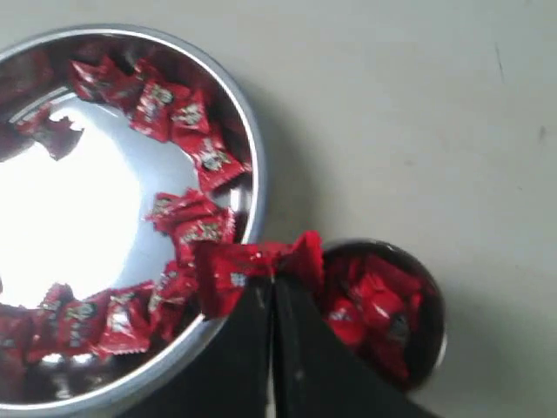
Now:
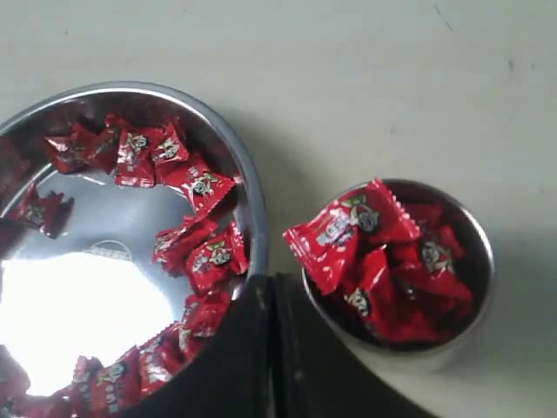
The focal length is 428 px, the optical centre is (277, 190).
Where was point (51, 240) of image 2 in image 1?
[54, 162]
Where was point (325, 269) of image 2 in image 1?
hidden
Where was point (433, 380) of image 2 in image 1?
hidden
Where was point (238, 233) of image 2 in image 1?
[232, 220]
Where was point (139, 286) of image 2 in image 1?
[126, 236]
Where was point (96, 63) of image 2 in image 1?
out of view
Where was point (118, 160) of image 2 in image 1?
[138, 107]
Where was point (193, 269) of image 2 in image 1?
[181, 241]
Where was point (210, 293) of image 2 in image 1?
[190, 265]
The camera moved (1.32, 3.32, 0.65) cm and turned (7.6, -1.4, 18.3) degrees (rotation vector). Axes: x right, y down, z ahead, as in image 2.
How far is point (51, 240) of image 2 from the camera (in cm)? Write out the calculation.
Same point in image 1: (54, 162)
Lens distortion: small
With the camera's turn undone = (54, 162) rotated by (-7.6, 1.4, -18.3) degrees = (76, 288)
Parallax in y = 288 - 240 = 48 px
Pixels from centre = 288 - 190 = 98 px
Depth = (focal length * move down - pixels from centre * move ahead) / parallax = (428 * 3.32 - 98 * 0.65) / 48 = (1420.96 - 63.7) / 48 = 1357.26 / 48 = 28.3 cm
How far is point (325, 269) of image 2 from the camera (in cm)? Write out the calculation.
Same point in image 1: hidden, so can't triangulate
Depth ~ 15.3 cm
